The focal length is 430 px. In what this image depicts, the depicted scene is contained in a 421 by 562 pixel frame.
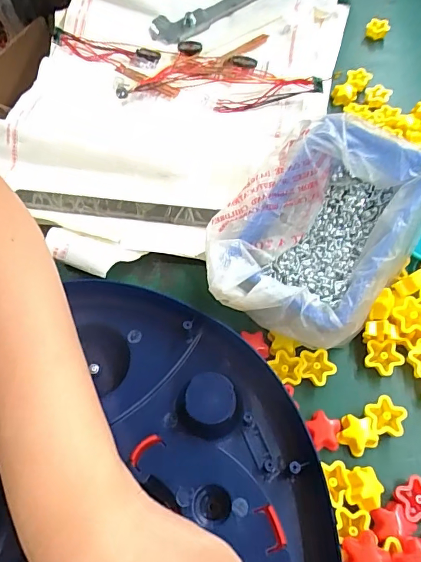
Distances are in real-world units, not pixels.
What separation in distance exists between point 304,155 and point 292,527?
24.7 centimetres

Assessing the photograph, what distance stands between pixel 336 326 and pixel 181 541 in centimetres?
16.1

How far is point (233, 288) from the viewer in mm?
291

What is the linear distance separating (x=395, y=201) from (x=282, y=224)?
83 millimetres

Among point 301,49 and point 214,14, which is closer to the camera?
point 301,49

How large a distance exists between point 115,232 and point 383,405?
254 millimetres

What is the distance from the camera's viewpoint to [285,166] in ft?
1.066

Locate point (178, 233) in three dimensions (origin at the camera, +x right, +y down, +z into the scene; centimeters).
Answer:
(-2.8, -4.2, 38.0)

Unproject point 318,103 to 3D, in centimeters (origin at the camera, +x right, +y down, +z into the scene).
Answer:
(10.9, -18.0, 43.6)

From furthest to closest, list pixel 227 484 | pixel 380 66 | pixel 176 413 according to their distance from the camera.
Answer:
pixel 380 66 → pixel 176 413 → pixel 227 484

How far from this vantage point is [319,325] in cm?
28.9

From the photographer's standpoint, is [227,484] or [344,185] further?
[344,185]

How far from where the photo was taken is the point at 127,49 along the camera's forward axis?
487 mm

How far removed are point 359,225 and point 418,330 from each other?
0.297ft

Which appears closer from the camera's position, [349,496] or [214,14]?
[349,496]

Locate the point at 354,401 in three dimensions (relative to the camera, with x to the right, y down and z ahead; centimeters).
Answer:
(10.7, 9.0, 32.1)

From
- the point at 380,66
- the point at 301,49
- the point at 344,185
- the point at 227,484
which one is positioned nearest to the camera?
the point at 227,484

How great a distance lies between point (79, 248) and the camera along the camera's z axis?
0.357 meters

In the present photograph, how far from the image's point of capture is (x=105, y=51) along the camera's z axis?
1.579 feet

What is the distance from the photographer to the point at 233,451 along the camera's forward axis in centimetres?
26.8

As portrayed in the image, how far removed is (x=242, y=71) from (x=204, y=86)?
0.049 metres

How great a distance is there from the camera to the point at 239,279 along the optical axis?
29.4cm

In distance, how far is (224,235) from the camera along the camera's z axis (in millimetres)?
312
